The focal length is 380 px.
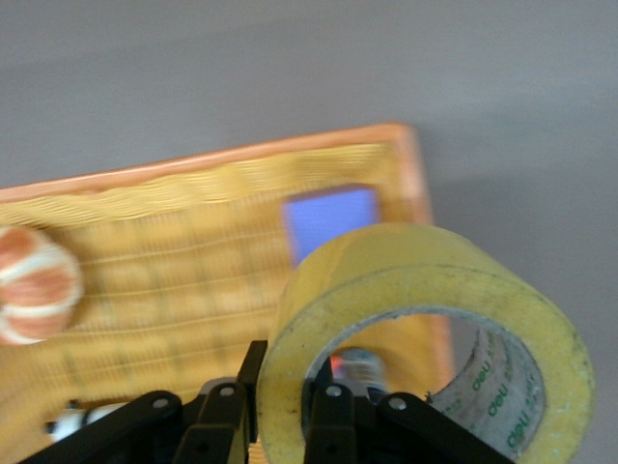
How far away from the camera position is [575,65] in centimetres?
31.4

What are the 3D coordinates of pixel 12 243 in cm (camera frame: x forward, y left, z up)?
(28.1, 22.7, -0.5)

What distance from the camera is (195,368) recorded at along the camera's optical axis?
0.350 m

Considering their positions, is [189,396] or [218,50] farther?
[189,396]

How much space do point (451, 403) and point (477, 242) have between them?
209 mm

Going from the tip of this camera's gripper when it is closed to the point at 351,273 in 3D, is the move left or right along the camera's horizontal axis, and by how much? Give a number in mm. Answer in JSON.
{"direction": "right", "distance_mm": 22}

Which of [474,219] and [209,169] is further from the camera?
[474,219]

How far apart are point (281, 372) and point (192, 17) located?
11.51 inches

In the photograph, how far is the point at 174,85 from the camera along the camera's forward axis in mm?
305

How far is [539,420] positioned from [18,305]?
0.337 metres

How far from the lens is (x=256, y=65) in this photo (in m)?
0.304

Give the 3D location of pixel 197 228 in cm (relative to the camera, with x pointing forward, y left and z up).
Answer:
(32.5, 9.9, 0.7)

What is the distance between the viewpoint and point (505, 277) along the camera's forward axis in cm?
10.7

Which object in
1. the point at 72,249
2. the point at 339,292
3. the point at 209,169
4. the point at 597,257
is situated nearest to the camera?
the point at 339,292

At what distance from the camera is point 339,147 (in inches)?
10.31

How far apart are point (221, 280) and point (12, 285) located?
154mm

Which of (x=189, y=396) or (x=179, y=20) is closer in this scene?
(x=179, y=20)

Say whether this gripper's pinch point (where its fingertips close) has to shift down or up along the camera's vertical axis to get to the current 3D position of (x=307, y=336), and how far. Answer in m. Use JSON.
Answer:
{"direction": "up", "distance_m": 0.031}

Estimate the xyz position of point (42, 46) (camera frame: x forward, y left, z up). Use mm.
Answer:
(295, 215, 150)

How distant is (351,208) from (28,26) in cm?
29.1

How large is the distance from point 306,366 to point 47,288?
25.9cm

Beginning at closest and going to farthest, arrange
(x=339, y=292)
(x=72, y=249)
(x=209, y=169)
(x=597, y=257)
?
1. (x=339, y=292)
2. (x=209, y=169)
3. (x=72, y=249)
4. (x=597, y=257)

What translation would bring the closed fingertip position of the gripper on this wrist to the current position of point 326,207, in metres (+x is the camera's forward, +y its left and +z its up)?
(0.097, -0.021, 0.082)

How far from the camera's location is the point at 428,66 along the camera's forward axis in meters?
0.309

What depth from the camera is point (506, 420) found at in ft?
0.444

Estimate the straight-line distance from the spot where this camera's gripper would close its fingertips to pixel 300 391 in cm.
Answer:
4.6

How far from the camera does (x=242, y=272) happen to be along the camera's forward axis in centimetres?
33.3
